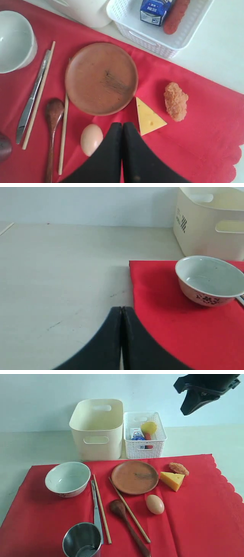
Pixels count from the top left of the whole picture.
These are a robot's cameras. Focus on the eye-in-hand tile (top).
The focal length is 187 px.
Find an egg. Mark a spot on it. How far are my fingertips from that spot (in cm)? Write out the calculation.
Where the fingertips would meet: at (123, 136), depth ≈ 12.0 cm
Egg: at (92, 139), depth ≈ 34.3 cm
Ahead = object depth - fingertip depth = 34.3 - 12.0 = 22.3 cm
Right of the fingertips ≈ -5.4 cm
Down from the fingertips ≈ 6.7 cm
Straight-line distance = √(ahead² + right² + down²) = √(22.3² + (-5.4)² + 6.7²) = 23.9 cm
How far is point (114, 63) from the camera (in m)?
0.383
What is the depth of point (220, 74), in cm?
36.1
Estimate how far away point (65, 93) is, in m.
0.397
